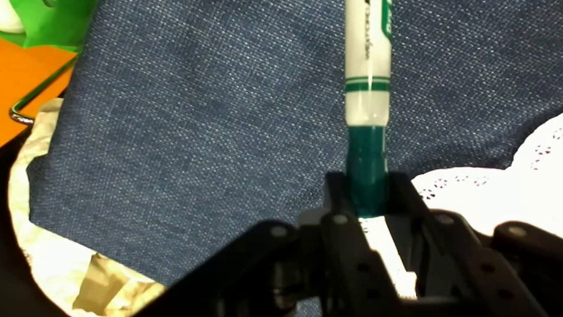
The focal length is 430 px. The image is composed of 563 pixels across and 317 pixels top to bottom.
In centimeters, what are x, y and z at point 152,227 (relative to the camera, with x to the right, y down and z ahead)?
(-12.8, 6.8, 43.3)

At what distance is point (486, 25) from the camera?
0.310 meters

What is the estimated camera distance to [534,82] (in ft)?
1.080

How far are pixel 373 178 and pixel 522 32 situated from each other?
9.00 inches

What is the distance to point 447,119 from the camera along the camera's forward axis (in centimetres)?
35.0

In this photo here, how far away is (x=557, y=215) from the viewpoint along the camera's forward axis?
0.389 metres

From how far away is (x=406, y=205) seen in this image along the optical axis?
0.143 metres

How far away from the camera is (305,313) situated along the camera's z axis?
482 mm

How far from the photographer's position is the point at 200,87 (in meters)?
0.351

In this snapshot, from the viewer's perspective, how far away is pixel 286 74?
0.340 m

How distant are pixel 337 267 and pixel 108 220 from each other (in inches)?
15.07

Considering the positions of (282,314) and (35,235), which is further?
(35,235)

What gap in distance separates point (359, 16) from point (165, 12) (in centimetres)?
21.2

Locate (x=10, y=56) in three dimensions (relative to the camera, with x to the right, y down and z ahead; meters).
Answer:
(-0.761, -0.286, 1.221)

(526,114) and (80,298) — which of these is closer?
(526,114)

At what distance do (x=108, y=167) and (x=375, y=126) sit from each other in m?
0.309

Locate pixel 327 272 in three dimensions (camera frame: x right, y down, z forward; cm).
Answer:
(1.1, 2.8, 10.6)

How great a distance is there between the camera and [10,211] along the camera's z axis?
600 millimetres

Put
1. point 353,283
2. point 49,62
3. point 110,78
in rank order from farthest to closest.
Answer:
1. point 49,62
2. point 110,78
3. point 353,283

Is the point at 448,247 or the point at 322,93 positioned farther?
the point at 322,93

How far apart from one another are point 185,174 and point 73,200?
0.118 metres

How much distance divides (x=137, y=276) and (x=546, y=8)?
1.999 ft

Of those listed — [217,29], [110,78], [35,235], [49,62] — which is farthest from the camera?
[49,62]
